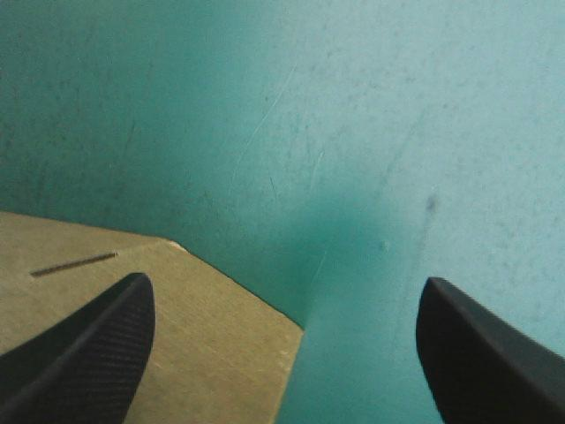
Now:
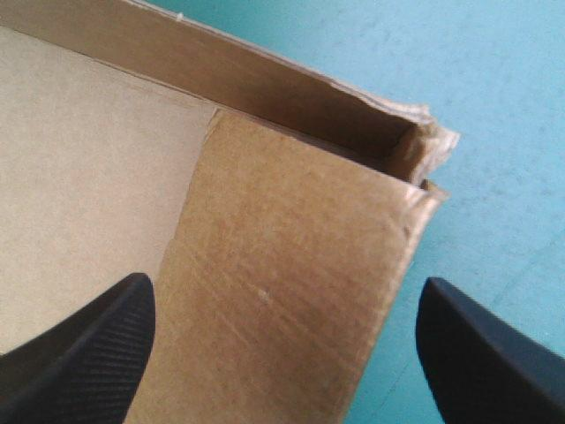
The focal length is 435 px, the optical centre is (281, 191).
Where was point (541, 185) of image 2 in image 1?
[405, 73]
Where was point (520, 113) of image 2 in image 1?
[379, 22]
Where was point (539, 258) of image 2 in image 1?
[415, 129]
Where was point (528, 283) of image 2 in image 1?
[410, 150]
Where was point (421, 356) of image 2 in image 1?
on the gripper
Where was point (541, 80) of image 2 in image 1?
out of view
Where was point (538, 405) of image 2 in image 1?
on the gripper
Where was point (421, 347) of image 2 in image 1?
on the gripper
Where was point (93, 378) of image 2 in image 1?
on the gripper
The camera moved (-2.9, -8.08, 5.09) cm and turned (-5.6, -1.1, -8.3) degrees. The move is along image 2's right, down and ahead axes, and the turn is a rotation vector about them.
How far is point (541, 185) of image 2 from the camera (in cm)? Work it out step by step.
Match in image 1: (405, 73)
Lens distortion: small
Corrected for the turn = (405, 73) rotated by (5.6, 1.1, 8.3) degrees = (437, 46)
Disparity in y = 46 - 185 = -139 px
Pixels from centre = 46 - 191 = -145 px
Depth = (focal length · move down - pixels from centre · move ahead) / disparity = (435 · (-8.08) - (-145) · 5.09) / (-139) = (-3514.8 - (-738.05)) / (-139) = -2776.75 / (-139) = 20.0 cm
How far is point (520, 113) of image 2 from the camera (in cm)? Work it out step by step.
Match in image 1: (379, 22)
Lens distortion: small
Corrected for the turn = (379, 22) rotated by (5.6, 1.1, 8.3) degrees = (420, -12)
Disparity in y = -12 - 113 = -125 px
Pixels from centre = -12 - 191 = -203 px
Depth = (focal length · move down - pixels from centre · move ahead) / disparity = (435 · (-8.08) - (-203) · 5.09) / (-125) = (-3514.8 - (-1033.27)) / (-125) = -2481.53 / (-125) = 19.9 cm
